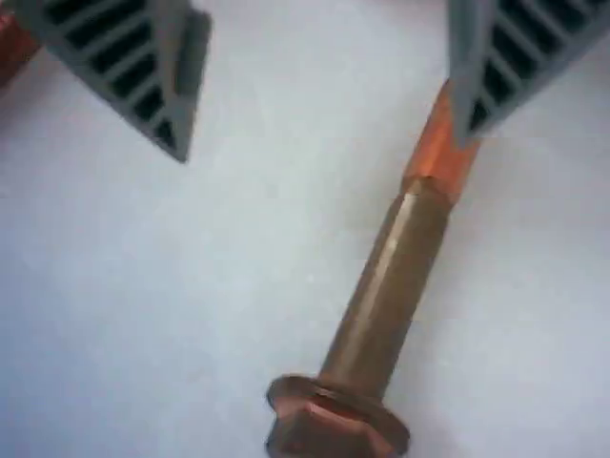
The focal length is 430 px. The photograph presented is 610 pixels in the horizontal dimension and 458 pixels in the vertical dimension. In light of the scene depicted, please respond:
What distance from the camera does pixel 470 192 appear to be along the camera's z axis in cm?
16.1

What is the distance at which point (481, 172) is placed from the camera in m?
0.158

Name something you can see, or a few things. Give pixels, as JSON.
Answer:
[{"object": "bolt", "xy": [386, 287]}]

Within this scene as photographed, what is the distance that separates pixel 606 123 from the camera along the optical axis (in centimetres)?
14.9
